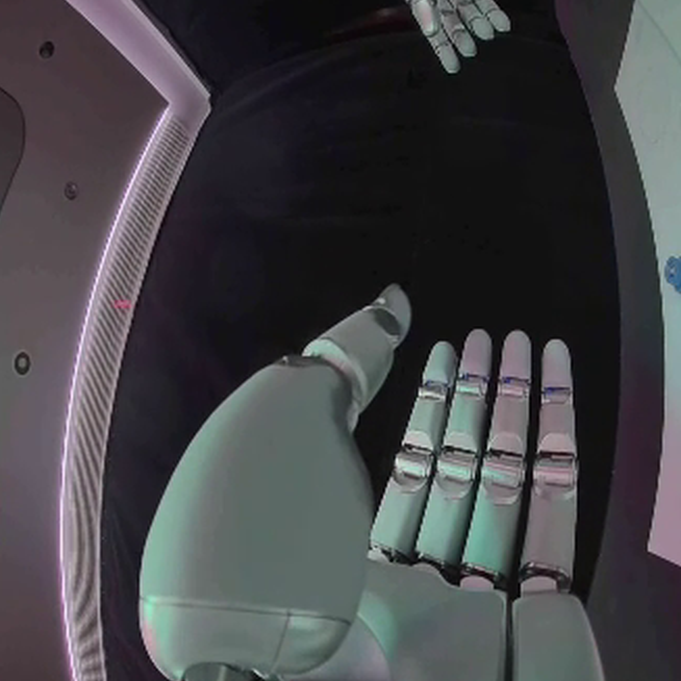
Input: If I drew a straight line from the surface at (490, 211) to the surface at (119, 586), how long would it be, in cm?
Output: 174.4cm
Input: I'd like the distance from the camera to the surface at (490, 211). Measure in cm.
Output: 61.4cm
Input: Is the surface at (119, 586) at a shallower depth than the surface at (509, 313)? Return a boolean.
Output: false
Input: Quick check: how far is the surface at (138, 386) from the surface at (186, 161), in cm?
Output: 93.8cm
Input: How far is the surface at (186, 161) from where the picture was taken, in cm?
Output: 129.9cm
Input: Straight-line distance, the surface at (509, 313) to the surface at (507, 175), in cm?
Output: 30.6cm
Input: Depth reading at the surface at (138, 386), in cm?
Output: 103.8cm
